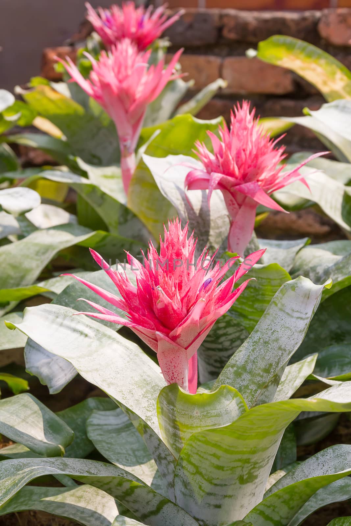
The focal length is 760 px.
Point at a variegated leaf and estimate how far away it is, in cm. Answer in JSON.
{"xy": [272, 340], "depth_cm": 75.3}
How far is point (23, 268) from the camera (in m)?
1.057
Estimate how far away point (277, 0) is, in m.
1.812
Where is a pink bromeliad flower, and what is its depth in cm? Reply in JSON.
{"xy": [173, 301], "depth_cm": 66.3}
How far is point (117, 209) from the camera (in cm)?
119.9
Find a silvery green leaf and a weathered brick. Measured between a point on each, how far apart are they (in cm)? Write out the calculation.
Silvery green leaf: at (98, 356), depth ≈ 76.2 cm
Weathered brick: at (269, 25), depth ≈ 171.8 cm
Offset across the image ≈ 69.8 cm
Depth offset = 171.8 − 76.2 = 95.6 cm
Distance = √(offset across the image² + depth offset²) = √(69.8² + 95.6²) = 118.4 cm
